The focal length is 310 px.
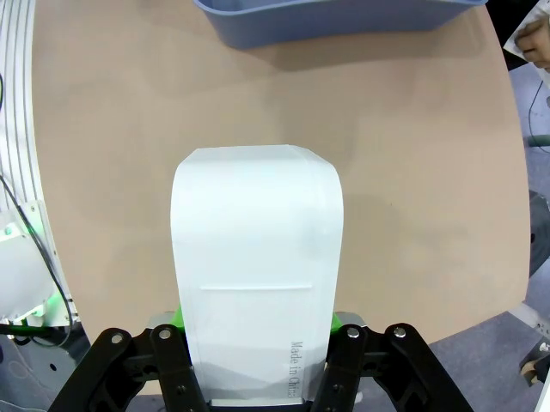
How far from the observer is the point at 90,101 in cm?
28.8

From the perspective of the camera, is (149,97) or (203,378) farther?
(149,97)

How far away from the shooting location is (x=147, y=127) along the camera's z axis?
29.3 centimetres

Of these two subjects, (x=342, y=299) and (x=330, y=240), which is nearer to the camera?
(x=330, y=240)

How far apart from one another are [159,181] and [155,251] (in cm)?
7.3

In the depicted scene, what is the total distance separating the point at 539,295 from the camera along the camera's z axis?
1.13 meters

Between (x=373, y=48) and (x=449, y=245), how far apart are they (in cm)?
22.7

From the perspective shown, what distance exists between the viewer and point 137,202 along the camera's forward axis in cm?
30.3

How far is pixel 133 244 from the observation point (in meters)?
0.31

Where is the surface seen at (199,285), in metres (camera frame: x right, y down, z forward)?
(-0.022, 0.021, 0.086)

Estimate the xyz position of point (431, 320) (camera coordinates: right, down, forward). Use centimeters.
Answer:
(18.6, 12.9, 32.4)

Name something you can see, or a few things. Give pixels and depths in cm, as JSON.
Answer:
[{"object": "blue basket", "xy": [344, 21], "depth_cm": 23.9}]

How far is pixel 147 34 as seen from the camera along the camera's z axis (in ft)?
0.92

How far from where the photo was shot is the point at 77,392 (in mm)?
66

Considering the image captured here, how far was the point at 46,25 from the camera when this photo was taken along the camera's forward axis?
10.68 inches

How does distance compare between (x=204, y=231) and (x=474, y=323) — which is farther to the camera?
(x=474, y=323)

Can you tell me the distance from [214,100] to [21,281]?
434 mm

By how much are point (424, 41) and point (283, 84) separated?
16.7 centimetres
